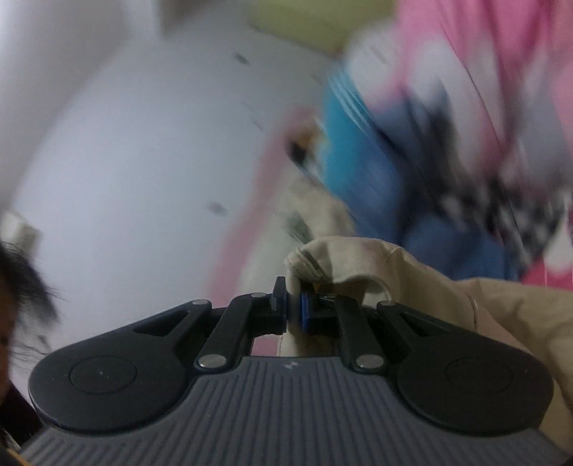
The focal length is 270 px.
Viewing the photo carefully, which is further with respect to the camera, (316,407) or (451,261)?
(451,261)

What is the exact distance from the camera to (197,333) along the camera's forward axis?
0.08 meters

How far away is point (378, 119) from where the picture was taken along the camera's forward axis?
459 mm

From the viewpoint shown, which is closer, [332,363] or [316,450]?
[316,450]

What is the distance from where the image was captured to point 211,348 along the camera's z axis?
0.212 ft

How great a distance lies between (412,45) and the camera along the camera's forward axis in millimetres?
348

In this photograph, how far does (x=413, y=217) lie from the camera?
50.4cm

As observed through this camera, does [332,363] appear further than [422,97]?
No

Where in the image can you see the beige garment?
(448,297)

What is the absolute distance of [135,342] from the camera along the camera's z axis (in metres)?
0.06

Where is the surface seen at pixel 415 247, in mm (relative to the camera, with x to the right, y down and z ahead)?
(248, 21, 496)

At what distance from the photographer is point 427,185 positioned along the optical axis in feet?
1.55

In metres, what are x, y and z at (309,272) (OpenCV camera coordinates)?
(0.008, 0.016, 0.119)

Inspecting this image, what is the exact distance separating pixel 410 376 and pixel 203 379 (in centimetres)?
4.9

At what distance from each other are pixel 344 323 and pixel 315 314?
18mm

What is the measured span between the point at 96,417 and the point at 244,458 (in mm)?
32

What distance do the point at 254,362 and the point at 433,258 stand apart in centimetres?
50.4

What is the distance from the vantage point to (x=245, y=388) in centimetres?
5.2
